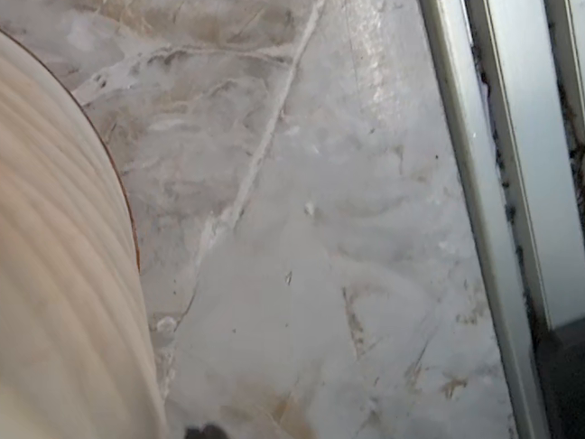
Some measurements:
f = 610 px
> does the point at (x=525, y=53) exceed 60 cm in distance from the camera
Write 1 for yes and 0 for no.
0
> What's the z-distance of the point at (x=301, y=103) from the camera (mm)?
244 mm
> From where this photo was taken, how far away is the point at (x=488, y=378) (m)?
0.326 m
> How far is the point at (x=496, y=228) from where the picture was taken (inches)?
11.6 in
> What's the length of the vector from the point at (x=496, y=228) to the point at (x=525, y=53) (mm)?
71 mm
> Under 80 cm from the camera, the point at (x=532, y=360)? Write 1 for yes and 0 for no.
1
